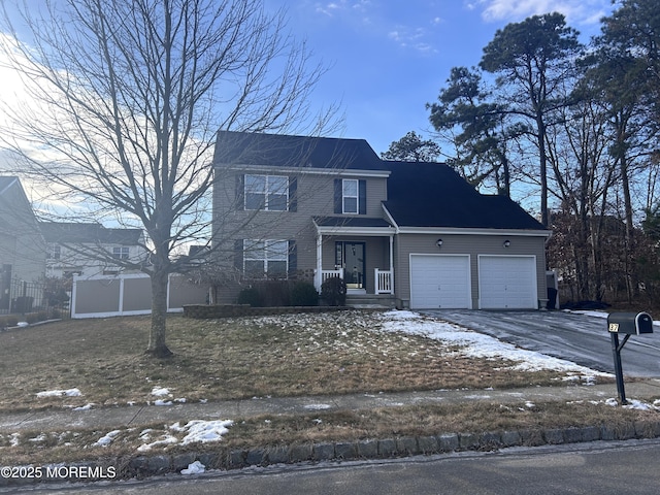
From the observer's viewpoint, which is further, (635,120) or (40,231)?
(635,120)

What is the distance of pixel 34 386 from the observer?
23.7 feet

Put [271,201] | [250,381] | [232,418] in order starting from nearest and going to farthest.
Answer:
1. [232,418]
2. [250,381]
3. [271,201]

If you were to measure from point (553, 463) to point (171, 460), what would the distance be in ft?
12.1

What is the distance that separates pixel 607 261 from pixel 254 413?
66.9 feet

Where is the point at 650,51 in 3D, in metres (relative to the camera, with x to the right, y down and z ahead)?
(12.48, -7.65, 17.84)

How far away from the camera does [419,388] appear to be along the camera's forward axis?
6984 millimetres

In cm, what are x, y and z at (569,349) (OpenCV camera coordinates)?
(535, 227, 1022)

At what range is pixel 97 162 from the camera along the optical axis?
7.91 meters

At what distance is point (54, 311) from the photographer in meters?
18.2

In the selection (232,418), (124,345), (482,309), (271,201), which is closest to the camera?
(232,418)

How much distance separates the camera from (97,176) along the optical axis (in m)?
7.94

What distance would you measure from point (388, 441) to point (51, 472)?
3.20 meters

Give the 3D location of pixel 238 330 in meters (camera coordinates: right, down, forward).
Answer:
(-2.46, 2.24, 12.37)

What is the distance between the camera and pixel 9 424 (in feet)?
18.1

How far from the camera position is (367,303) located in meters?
17.0

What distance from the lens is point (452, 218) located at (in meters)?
18.2

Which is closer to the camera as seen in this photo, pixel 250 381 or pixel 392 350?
pixel 250 381

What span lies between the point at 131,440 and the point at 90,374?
12.3ft

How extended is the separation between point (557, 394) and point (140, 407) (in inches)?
230

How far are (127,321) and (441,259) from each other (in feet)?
38.0

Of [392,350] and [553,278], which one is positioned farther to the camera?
[553,278]

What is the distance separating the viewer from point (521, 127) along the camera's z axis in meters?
24.0
